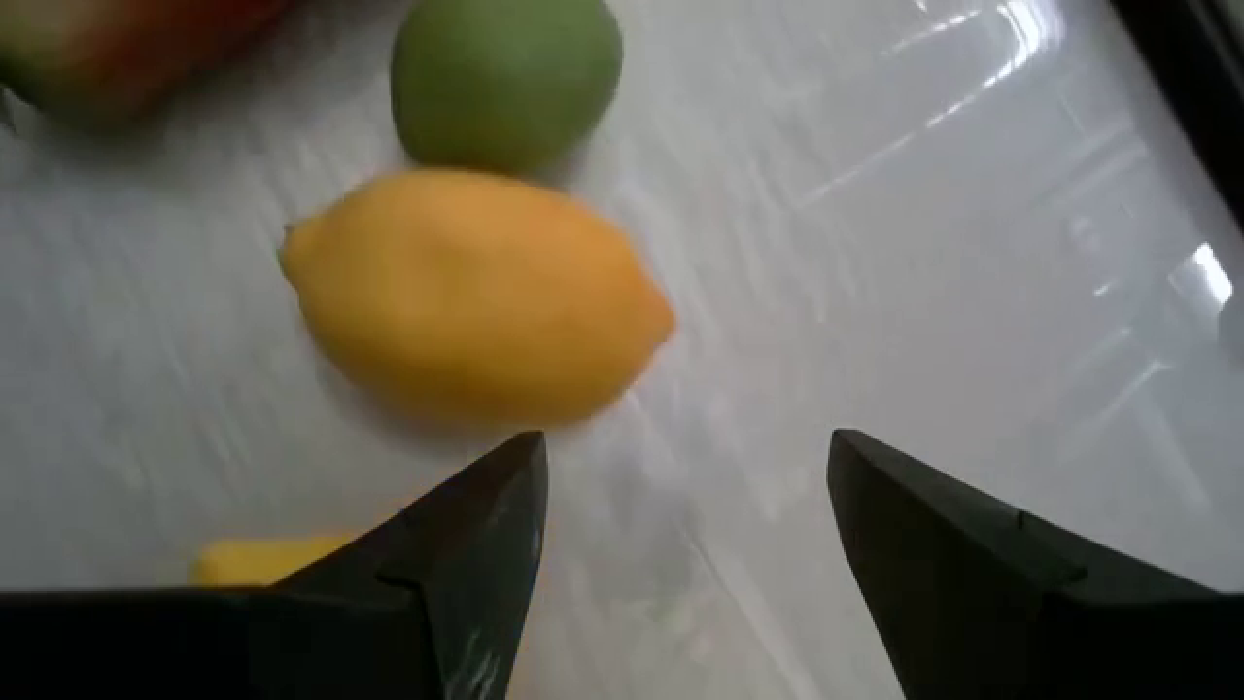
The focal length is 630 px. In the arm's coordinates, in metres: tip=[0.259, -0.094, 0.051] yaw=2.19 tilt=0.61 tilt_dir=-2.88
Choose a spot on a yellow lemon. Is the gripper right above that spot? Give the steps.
Yellow lemon: pixel (477, 292)
Where the gripper would land: (595, 469)
Offset right in the image ≈ -0.035 m
Offset up in the image ≈ 0.031 m
Image right, in the arm's axes = (cos(yaw), sin(yaw)) = (cos(2.19), sin(2.19)) = (-0.580, 0.814)
Image up, in the arm's axes = (-sin(yaw), cos(yaw)) = (-0.814, -0.580)
Move = offset right × image right + offset up × image up = -0.035 × (-0.580, 0.814) + 0.031 × (-0.814, -0.580) = (-0.005, -0.046) m
New position = tip + move = (0.259, -0.094) + (-0.005, -0.046) = (0.254, -0.140) m
Distance to move = √((-0.005)² + (-0.046)²) = 0.046 m
Lined up (within 0.02 m)? 0.046 ≥ 0.02, so no
